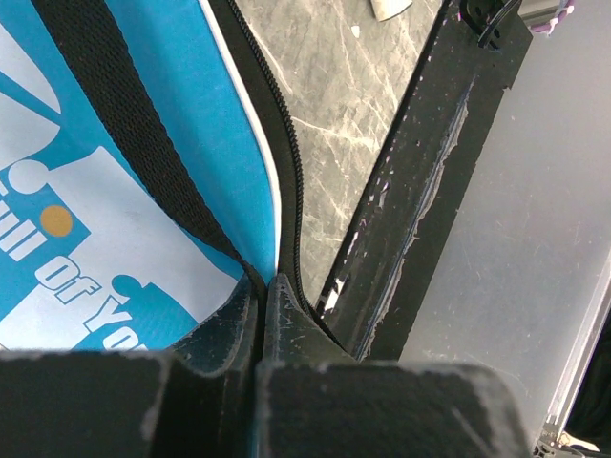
[INFO] depth reading for pixel column 560, row 428 (cm): 69.2
[INFO] depth reading for pixel column 321, row 268 (cm): 36.7
[INFO] depth reading for pixel column 434, row 205 (cm): 42.5
